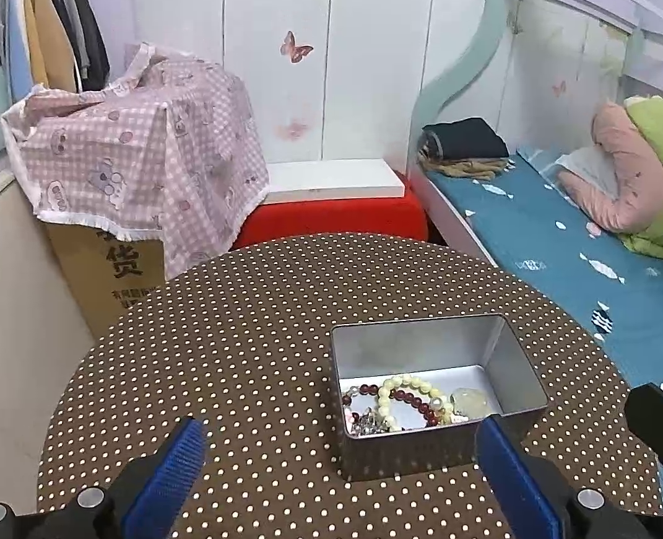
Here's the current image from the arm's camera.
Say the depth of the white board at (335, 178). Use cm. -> 147 centimetres.
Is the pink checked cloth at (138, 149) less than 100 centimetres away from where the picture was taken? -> Yes.
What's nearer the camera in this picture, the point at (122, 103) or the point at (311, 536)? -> The point at (311, 536).
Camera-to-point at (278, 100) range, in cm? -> 145 centimetres.
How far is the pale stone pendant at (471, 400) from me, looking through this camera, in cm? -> 29 centimetres.
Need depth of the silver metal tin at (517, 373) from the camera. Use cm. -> 27 centimetres.
